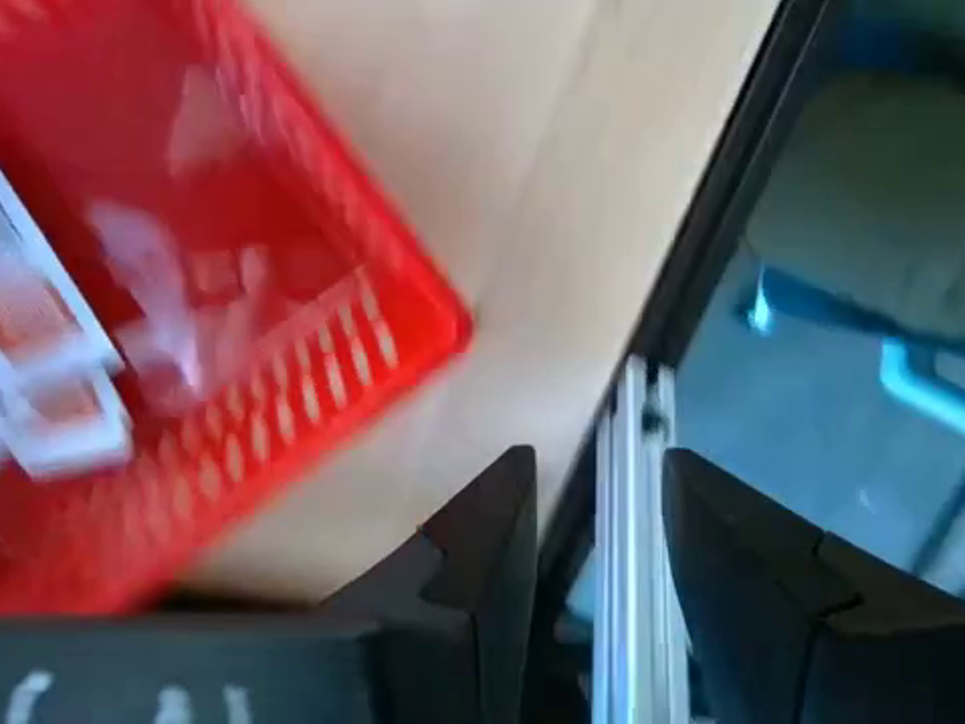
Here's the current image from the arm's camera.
Input: Where does the red tray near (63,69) sit, left or right, with respect to the gripper? Tell me briefly.
Output: Going by the photo, left.
Input: Find the gripper-frame vertical offset from the pointing axis to the red tray. Use cm. Tell me briefly.
Output: It's 6.9 centimetres up.
Input: How far does the arm still need to advance before the fingertips are even with the red tray in cm? Tell me briefly.
Output: It's 6.3 centimetres.
